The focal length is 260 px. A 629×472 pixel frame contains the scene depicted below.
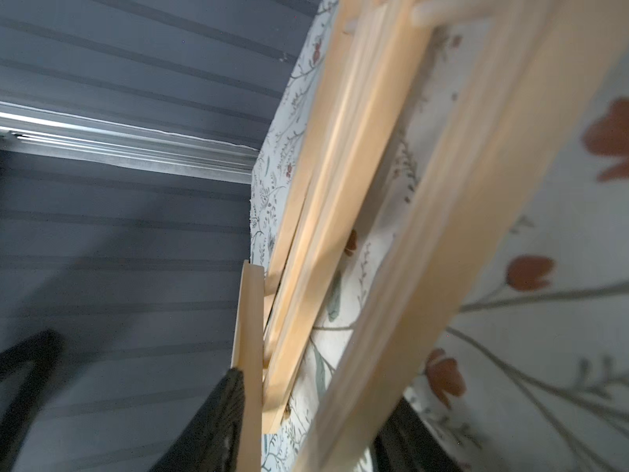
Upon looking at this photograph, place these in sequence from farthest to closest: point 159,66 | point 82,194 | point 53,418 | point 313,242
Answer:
point 82,194, point 53,418, point 159,66, point 313,242

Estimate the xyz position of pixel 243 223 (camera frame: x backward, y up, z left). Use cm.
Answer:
(-45.8, 2.1, 12.5)

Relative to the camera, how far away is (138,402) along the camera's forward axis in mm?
351

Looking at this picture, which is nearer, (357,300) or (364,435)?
(364,435)

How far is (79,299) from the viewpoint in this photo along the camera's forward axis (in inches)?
13.60

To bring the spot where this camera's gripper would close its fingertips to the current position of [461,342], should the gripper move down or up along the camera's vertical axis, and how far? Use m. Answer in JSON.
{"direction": "up", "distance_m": 0.018}

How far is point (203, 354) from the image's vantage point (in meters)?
0.39

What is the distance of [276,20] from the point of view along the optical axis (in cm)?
24.3

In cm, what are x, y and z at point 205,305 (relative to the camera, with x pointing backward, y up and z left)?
(-40.6, -10.0, 17.0)

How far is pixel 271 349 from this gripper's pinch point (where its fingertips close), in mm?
87

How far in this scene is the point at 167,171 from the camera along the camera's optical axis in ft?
1.37

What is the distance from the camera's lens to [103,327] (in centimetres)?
35.0

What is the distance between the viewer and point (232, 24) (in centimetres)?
24.5

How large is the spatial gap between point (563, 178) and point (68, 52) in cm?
40.1

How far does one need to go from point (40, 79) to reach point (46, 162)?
12.1cm

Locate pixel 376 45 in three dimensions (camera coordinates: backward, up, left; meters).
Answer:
(-0.090, 0.061, -0.021)

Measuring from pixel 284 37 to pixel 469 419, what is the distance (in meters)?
0.30

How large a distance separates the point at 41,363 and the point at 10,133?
0.913 feet

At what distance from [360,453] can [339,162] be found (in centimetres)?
9.2

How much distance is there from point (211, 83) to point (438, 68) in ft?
0.97

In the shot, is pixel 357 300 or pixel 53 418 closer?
pixel 357 300

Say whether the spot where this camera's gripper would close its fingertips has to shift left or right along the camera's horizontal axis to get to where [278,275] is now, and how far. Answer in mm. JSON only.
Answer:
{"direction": "left", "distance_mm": 29}

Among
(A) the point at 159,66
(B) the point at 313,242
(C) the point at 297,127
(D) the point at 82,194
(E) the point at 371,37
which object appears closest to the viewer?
(E) the point at 371,37

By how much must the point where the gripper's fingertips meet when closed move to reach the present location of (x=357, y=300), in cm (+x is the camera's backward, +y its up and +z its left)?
(-4.0, 1.8, -2.3)

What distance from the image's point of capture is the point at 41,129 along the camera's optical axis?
1.118 ft

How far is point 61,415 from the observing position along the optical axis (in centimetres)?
31.8
